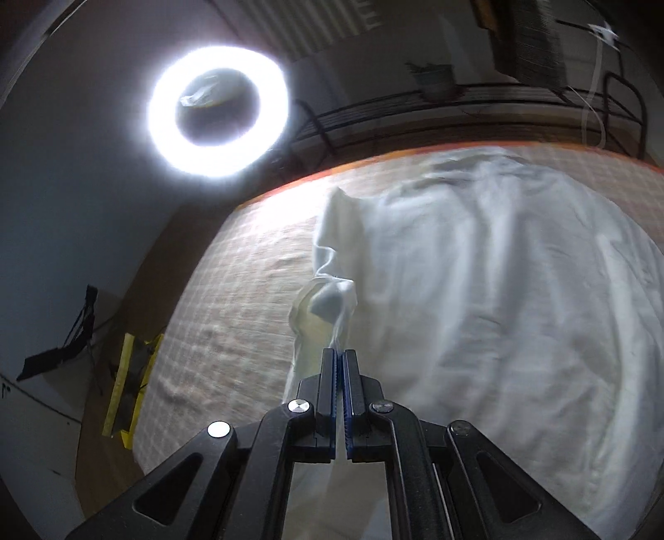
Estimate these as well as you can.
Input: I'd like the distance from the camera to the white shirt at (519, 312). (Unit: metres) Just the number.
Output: 0.163
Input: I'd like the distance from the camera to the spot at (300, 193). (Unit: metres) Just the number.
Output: 0.457
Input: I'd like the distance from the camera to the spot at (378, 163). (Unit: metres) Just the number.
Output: 0.375
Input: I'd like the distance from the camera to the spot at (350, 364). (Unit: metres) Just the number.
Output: 0.104
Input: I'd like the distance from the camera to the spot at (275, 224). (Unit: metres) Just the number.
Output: 0.436
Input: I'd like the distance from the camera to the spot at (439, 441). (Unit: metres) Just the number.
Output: 0.062
